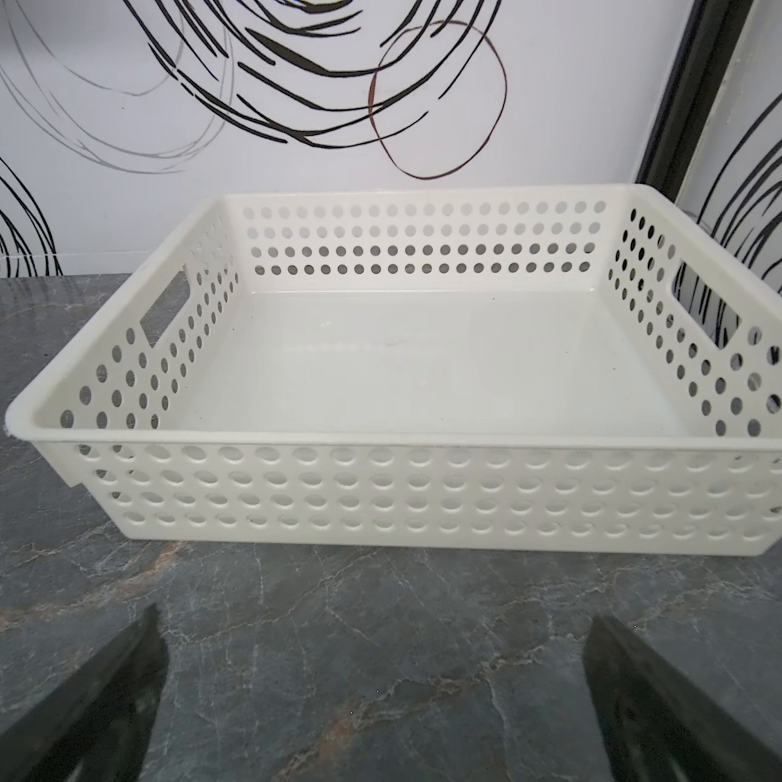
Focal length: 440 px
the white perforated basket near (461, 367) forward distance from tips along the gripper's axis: 22.0 cm
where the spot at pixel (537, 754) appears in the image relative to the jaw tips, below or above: Below
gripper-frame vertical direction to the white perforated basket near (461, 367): Down
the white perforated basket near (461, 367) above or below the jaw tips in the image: Above
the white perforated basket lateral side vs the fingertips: Right
